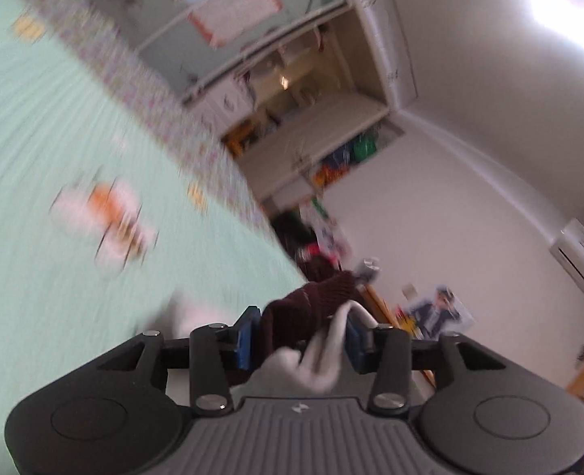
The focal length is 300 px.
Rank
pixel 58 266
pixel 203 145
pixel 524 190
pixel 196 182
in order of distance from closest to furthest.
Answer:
pixel 58 266 → pixel 196 182 → pixel 203 145 → pixel 524 190

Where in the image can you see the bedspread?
(53,136)

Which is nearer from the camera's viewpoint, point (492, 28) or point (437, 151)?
point (492, 28)

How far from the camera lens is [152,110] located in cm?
78.1

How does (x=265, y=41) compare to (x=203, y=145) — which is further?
(x=265, y=41)

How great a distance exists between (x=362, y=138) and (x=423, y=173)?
2.386 feet

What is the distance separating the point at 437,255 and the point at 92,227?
2.16m

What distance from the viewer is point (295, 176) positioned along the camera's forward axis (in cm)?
277.2

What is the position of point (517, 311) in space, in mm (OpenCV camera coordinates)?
(1515, 496, 1569)

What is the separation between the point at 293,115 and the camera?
131.81 inches

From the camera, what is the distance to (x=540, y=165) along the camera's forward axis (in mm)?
1632

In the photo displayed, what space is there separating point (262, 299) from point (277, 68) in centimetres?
258.6

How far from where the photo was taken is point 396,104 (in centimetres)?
281.1

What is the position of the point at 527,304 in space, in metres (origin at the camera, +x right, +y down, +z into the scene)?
(1.604, 0.454, 1.552)

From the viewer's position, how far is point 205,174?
90.0 centimetres

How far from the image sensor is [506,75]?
1.43 meters

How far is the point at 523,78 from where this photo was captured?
1.31 metres

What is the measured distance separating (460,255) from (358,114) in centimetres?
171.8
